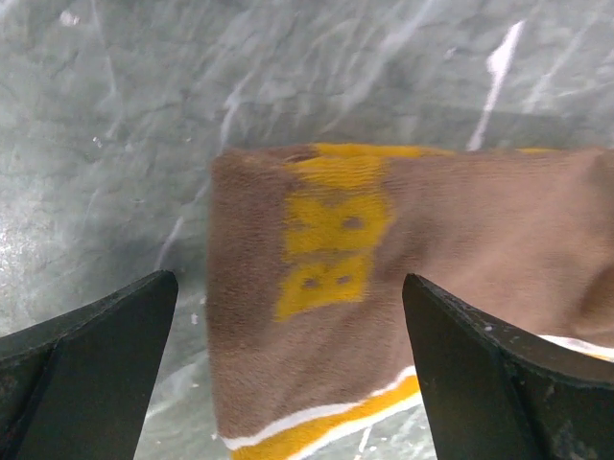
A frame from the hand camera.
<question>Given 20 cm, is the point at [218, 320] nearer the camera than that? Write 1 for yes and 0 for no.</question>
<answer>1</answer>
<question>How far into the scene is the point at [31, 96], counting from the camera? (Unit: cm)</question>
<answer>That's 11.5 cm.</answer>
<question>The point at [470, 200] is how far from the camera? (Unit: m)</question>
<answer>The depth is 0.154 m.</answer>
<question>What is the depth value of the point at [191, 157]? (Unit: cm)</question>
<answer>13.9 cm.</answer>
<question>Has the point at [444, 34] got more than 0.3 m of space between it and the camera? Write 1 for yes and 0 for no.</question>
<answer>0</answer>
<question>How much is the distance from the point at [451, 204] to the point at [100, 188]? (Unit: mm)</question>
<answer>About 120 mm, straight-line.</answer>
